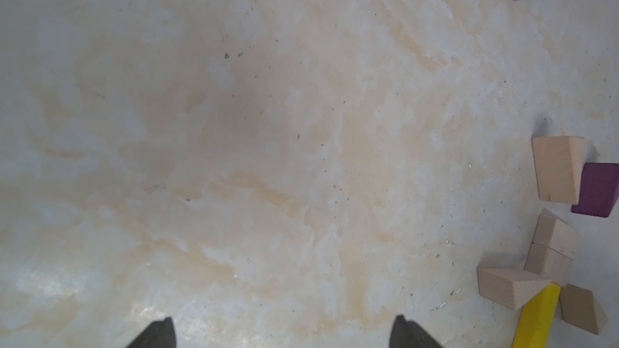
How far in front of the tool tip does the pinwheel at (551,257) sit along the approach axis, ignoring sideways offset? Tell me briefly.
143 mm along the approach axis.

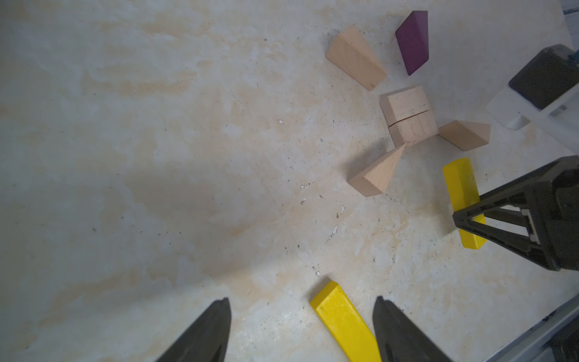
How far in front of the tool tip does the purple wedge sit along the approach axis, ignoring sideways offset? Tell me briefly.
228 mm along the approach axis.

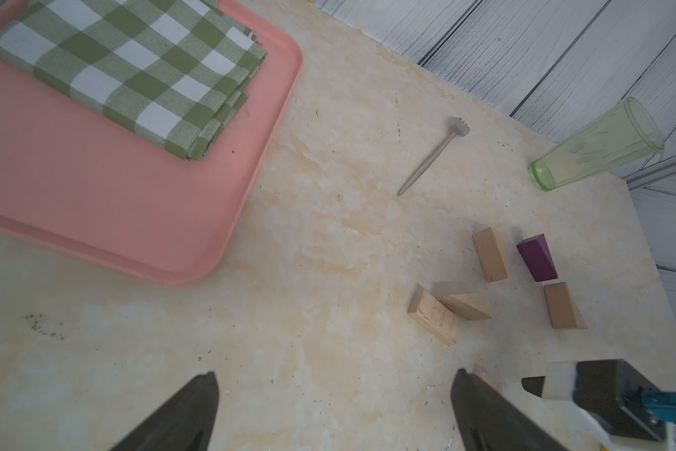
How far in front of the tool tip does the rectangle sit along the approach axis, ignoring sideways offset? Tell me briefly.
141 mm along the approach axis.

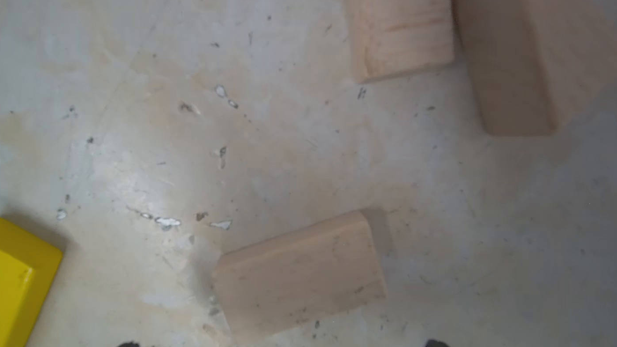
How far in front of the tool tip does the lone rectangle at (299,275) sit along the approach axis, ignoring sideways offset? Tell me briefly.
16 mm along the approach axis.

